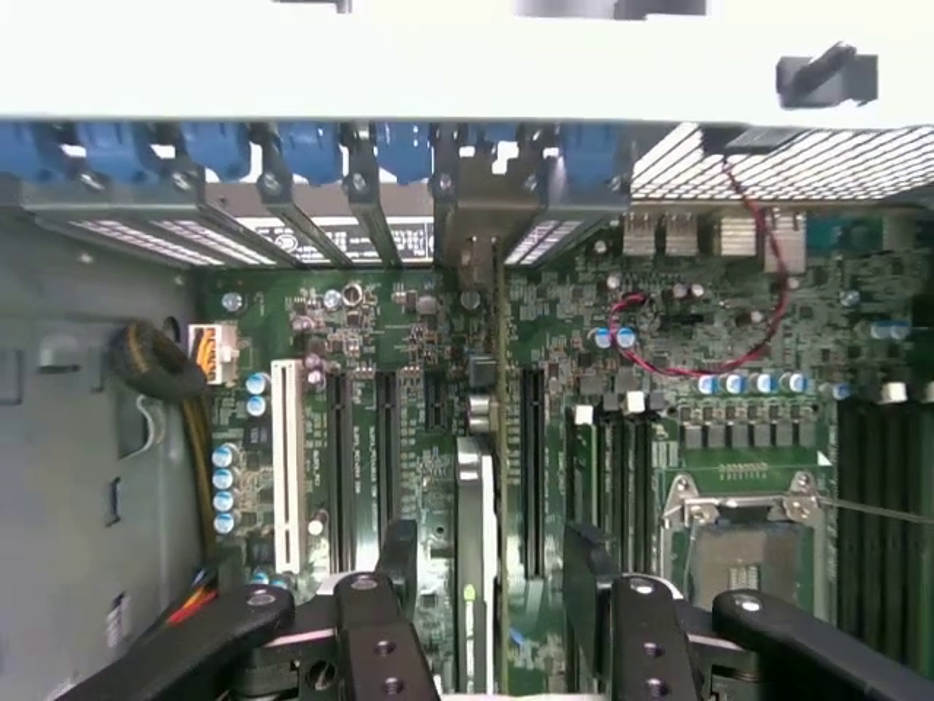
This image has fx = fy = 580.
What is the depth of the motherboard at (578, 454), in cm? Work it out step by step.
Physical span ≈ 27.2 cm
Endpoints: (213, 481), (839, 436)
Span in pixels = √((839 - 213)² + (481 - 436)²) = 628 px
Depth = focal length · physical span / span in pixels = 580 · 27.2 / 628 = 25.1 cm
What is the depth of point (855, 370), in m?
0.256
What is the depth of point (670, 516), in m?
0.251
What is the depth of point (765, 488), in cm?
25.4
